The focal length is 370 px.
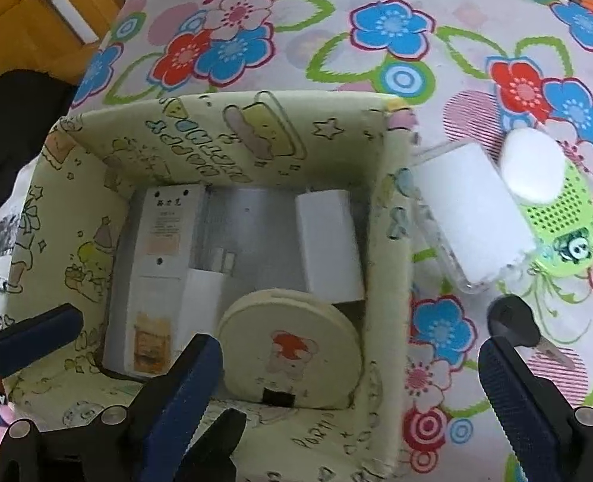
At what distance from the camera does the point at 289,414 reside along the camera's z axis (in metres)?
0.163

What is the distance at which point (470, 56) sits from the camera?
0.819 ft

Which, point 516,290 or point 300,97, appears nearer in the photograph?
point 300,97

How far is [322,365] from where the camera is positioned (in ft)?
0.555

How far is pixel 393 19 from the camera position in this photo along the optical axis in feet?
0.895

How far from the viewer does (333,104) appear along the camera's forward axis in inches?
5.77

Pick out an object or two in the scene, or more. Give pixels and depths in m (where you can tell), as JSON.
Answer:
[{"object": "key", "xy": [516, 320], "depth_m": 0.191}, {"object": "clear case", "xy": [471, 215]}, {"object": "green speaker", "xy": [567, 215], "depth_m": 0.196}, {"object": "round tin", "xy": [287, 352], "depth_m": 0.170}, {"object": "floral tablecloth", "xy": [471, 13], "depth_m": 0.263}]

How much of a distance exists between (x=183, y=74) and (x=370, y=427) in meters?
0.307

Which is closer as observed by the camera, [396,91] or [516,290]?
[516,290]

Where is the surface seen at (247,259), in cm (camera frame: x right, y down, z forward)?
(-3.1, 1.2, 23.0)

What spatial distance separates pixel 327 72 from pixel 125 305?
8.99 inches

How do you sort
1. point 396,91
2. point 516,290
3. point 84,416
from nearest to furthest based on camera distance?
point 84,416
point 516,290
point 396,91

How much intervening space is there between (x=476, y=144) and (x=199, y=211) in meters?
0.176

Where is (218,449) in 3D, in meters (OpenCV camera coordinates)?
(-0.027, 0.067, 0.103)

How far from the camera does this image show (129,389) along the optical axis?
179 millimetres

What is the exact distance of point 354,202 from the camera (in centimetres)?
19.3

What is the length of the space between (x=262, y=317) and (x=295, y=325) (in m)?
0.015

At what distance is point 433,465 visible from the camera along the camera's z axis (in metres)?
0.181
